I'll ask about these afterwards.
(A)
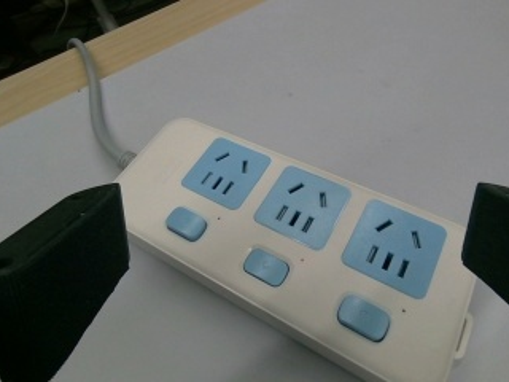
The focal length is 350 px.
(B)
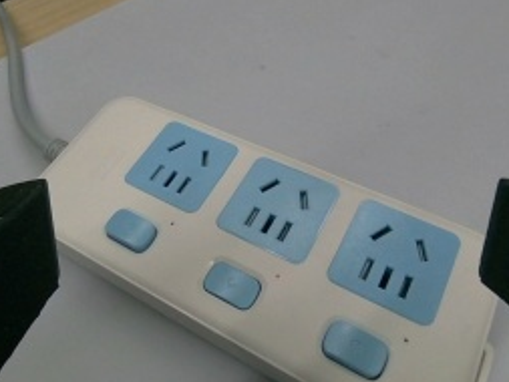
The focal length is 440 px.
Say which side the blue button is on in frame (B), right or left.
right
